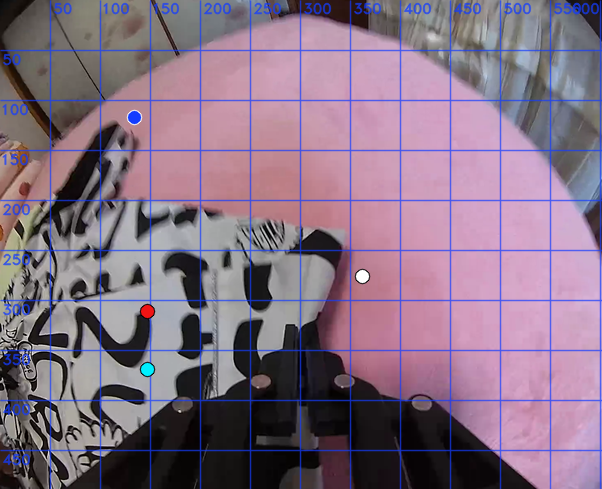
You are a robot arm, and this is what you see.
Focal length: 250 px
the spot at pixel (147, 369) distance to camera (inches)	5
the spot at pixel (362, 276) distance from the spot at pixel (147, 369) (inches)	6
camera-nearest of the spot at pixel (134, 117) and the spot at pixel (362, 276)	spot at pixel (362, 276)
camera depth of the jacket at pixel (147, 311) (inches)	6
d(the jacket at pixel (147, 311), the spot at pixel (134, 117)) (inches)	20
